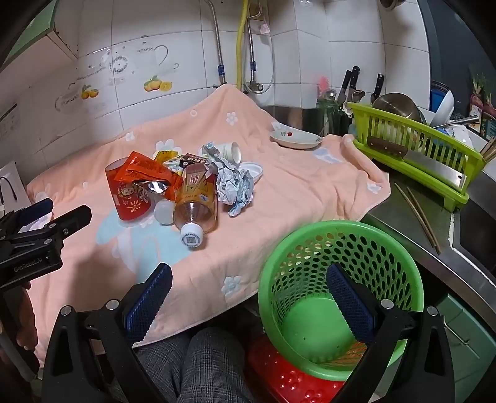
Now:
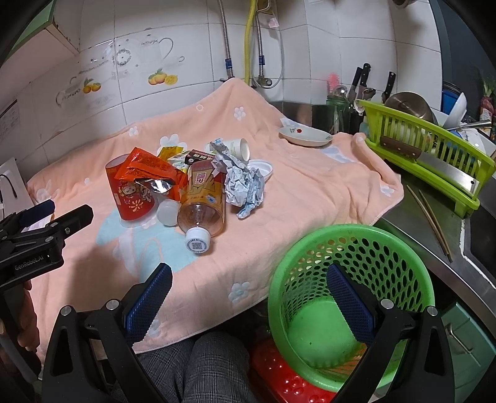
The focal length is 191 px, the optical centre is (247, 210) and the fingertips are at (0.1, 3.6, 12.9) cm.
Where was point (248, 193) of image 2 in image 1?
[238, 192]
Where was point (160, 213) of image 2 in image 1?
[156, 212]
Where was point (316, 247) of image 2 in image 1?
[305, 242]
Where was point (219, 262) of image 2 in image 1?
[212, 256]
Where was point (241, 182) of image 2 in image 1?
[232, 182]
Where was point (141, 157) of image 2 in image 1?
[139, 160]
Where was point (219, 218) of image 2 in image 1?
[212, 215]
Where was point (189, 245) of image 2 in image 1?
[183, 240]
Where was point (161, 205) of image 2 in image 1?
[157, 204]
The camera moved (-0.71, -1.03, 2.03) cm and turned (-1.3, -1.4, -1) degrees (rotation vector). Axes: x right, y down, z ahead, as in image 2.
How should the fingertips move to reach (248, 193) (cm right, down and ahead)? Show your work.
Match in image 1: (238, 192)
Lens distortion: small
Corrected for the turn = (238, 192) rotated by (1.3, 1.4, 1) degrees = (243, 188)
Disparity in x = 243 − 248 = -5 px, too small to triangulate
Depth ≈ 27.7 cm
Right of the camera = (x − centre x) × depth / focal length = (248 − 247) × 27.7 / 191 = 0.1 cm
Down from the camera = (y − centre y) × depth / focal length = (193 − 210) × 27.7 / 191 = -2.5 cm
From the fingertips = (right, down, depth) − fingertips = (0.1, -2.5, 27.7) − (0.1, 3.6, 12.9) = (0.0, -6.1, 14.8) cm
Between the fingers? no
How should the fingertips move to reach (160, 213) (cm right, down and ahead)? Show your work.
Match in image 1: (156, 212)
Lens distortion: small
Corrected for the turn = (156, 212) rotated by (1.3, 1.4, 1) degrees = (162, 206)
Disparity in y = 206 − 213 = -7 px, too small to triangulate
Depth ≈ 27.3 cm
Right of the camera ≈ -13.5 cm
Down from the camera ≈ 0.3 cm
From the fingertips = (right, down, depth) − fingertips = (-13.5, 0.3, 27.3) − (0.1, 3.6, 12.9) = (-13.6, -3.3, 14.4) cm
Between the fingers? no
